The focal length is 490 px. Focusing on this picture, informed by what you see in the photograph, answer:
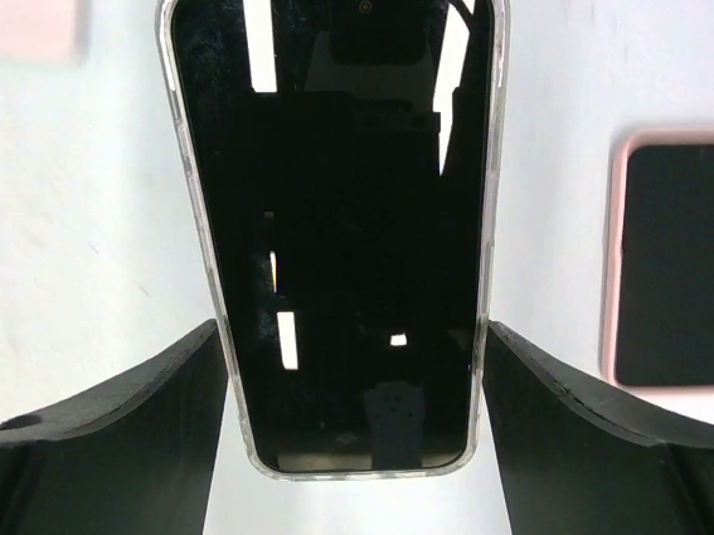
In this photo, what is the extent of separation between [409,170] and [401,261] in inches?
0.93

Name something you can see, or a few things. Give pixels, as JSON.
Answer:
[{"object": "clear-cased phone", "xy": [336, 219]}]

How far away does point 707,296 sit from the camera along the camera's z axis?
28.7 cm

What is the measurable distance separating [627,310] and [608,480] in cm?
25.1

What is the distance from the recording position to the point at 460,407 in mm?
148

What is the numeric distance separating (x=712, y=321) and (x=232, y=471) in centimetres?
30.6

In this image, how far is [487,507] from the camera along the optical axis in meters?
0.31

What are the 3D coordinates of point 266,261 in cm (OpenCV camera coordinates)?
(-2.3, -0.2, 12.5)

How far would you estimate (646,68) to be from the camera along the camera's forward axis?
27.5cm

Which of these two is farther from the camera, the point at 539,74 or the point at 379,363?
the point at 539,74

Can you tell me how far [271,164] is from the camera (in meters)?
0.11

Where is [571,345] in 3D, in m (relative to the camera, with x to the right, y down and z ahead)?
(0.130, 0.047, 0.295)

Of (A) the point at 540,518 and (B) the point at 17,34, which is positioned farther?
(B) the point at 17,34

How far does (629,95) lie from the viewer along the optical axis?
10.89 inches

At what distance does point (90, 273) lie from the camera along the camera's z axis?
0.949ft

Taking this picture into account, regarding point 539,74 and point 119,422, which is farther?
point 539,74

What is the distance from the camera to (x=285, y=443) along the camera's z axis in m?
0.15

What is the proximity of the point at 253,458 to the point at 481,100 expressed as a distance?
0.414ft
